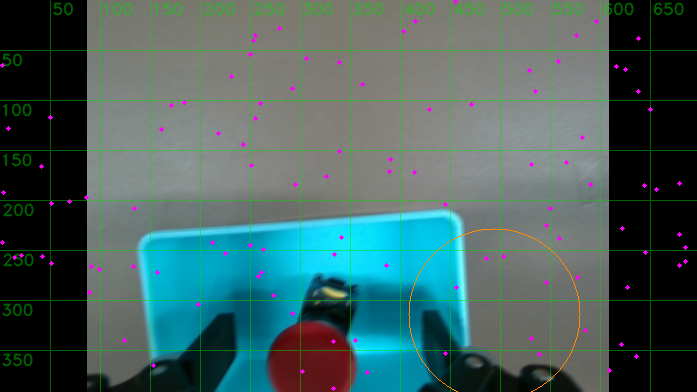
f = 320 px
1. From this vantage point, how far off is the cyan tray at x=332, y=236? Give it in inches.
Roughly 8.2 inches
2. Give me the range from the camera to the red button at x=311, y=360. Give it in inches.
Roughly 5.2 inches
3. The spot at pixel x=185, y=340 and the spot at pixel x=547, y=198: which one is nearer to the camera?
The spot at pixel x=185, y=340
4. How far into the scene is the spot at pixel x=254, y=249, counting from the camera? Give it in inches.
Roughly 8.3 inches
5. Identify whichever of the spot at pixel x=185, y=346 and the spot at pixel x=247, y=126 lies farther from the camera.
The spot at pixel x=247, y=126
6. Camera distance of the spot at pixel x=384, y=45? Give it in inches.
Roughly 7.9 inches
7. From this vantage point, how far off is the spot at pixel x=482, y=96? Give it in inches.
Roughly 7.9 inches
